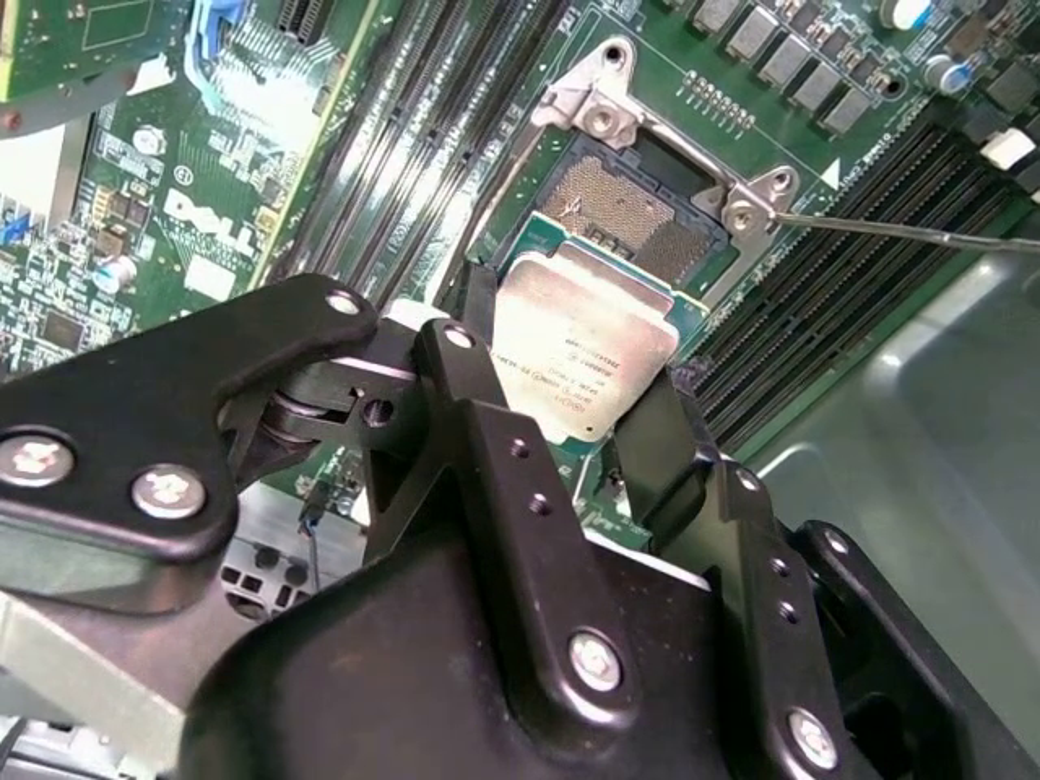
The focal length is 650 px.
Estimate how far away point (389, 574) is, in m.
0.07
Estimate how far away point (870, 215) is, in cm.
17.5
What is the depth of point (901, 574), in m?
0.16
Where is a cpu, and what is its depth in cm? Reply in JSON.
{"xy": [593, 327], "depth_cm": 14.2}
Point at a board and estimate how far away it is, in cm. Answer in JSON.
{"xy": [99, 195], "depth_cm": 17.9}
